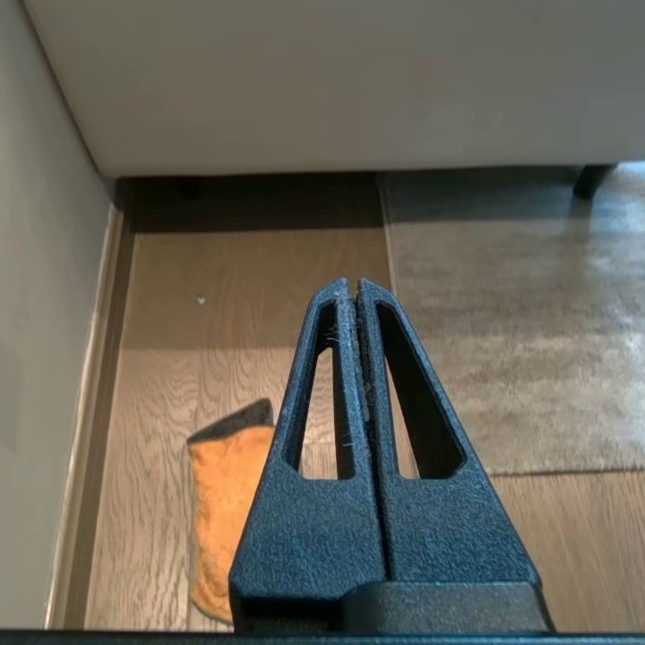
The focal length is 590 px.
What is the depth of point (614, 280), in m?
0.879
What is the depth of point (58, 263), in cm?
66.1
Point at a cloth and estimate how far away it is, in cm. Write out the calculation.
Pixel: (226, 502)
Edges: (192, 602), (236, 411)
Apparent size = √((236 − 192)² + (602 − 411)²) = 196 px
Real size ≈ 23.6 cm
Depth = focal length × real size / apparent size = 590 × 23.6 / 196 = 71.0 cm
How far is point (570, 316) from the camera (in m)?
0.848
